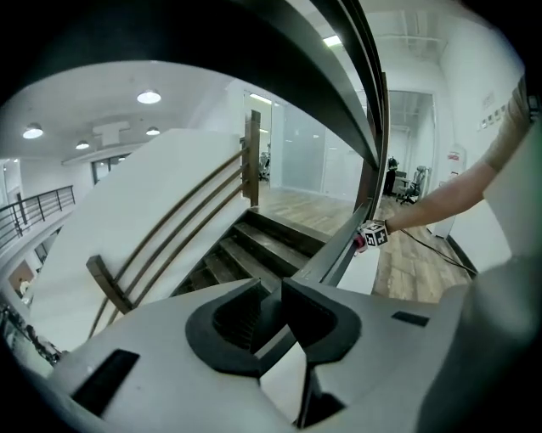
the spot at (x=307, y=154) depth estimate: 2.98 metres
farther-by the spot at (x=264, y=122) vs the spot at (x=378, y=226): 2.52 metres
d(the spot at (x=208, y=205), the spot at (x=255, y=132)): 1.10 metres
